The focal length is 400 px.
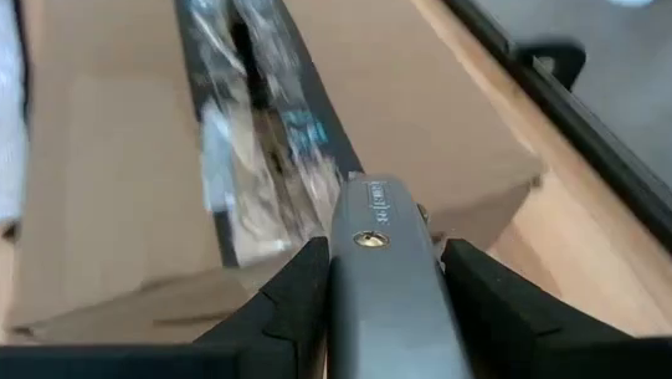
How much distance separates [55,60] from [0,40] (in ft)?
0.887

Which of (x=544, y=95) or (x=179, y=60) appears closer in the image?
(x=179, y=60)

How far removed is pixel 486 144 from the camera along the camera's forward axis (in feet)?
0.763

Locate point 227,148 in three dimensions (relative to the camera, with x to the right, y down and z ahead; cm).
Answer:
(-6.1, -2.3, 23.3)

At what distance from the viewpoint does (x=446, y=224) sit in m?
0.221

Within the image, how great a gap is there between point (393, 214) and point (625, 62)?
213.1cm

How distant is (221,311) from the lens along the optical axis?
0.217 metres

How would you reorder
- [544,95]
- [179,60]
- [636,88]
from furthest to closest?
[636,88], [544,95], [179,60]

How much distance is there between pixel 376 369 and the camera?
69mm

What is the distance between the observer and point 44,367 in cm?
3.6

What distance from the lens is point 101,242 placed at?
20.0cm

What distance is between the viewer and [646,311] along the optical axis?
28.5 centimetres

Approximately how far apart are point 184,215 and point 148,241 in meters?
0.021

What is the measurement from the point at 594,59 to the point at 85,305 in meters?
2.090

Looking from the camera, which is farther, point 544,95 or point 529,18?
point 529,18

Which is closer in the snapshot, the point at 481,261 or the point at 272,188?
the point at 481,261

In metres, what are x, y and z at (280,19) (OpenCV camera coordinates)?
(-0.041, -0.124, 0.296)

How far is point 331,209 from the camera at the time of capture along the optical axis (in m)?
0.207

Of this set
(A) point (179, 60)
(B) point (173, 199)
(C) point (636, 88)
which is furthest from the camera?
(C) point (636, 88)

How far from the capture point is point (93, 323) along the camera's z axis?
189mm

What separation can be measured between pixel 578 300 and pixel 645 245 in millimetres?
82

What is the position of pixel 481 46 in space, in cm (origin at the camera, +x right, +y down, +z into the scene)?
(16.5, -16.2, 45.1)

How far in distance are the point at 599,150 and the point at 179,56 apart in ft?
1.150
